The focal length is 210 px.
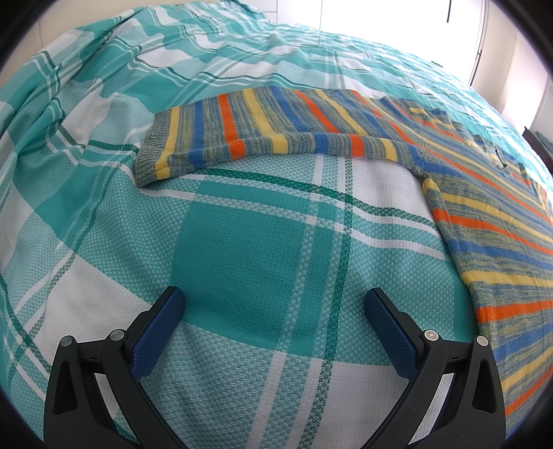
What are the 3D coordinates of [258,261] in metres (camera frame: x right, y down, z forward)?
(-0.007, 0.015, 0.105)

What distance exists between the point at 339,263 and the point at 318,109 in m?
0.152

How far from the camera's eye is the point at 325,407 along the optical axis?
0.066 metres

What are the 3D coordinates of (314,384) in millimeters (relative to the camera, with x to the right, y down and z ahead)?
(18, 66, 73)

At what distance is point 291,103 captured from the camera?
182 mm

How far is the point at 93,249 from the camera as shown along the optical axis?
103 millimetres

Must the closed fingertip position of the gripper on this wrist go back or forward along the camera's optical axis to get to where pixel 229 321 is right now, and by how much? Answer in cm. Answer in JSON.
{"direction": "back", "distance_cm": 4.0}

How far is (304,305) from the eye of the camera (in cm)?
9.4

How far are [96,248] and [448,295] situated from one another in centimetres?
22.2

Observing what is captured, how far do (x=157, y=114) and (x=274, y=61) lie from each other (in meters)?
0.222

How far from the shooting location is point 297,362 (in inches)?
3.16

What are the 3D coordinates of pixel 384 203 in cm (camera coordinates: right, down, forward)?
(7.4, -1.8, 12.6)

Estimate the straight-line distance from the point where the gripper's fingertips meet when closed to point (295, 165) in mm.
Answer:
82

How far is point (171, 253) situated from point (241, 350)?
6.3cm

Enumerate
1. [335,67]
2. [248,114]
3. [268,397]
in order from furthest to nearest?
1. [335,67]
2. [248,114]
3. [268,397]

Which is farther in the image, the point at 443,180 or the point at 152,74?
the point at 152,74

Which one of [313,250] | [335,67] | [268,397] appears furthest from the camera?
[335,67]

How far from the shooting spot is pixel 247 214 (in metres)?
0.119

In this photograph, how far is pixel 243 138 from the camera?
0.497ft

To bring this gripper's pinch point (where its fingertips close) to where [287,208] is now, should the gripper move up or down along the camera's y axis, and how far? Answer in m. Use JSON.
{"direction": "up", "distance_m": 0.048}

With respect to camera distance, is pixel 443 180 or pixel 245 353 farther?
pixel 443 180

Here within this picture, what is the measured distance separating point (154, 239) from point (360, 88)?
32.3 centimetres

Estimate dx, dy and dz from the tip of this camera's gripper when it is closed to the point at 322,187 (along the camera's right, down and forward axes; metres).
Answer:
(0.032, -0.063, 0.001)

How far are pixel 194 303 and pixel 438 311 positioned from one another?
0.132 metres

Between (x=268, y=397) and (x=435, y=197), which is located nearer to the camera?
(x=268, y=397)

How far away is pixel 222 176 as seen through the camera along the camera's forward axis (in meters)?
0.136

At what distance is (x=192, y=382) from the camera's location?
7.3 centimetres
